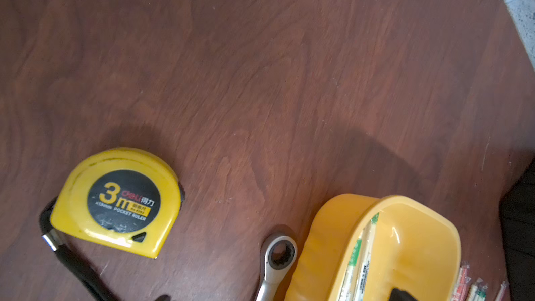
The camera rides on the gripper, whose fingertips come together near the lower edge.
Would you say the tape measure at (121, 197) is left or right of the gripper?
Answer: left
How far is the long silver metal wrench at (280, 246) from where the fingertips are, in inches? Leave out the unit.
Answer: 4.4
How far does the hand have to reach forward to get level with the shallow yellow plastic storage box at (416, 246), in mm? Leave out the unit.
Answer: 118
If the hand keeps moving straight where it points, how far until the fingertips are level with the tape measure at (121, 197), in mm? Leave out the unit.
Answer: 44
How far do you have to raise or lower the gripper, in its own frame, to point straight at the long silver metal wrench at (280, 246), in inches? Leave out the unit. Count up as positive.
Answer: -2.5
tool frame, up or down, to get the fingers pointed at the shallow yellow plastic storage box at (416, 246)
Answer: down
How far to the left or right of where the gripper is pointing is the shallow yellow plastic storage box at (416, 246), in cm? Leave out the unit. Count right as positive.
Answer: 13.9
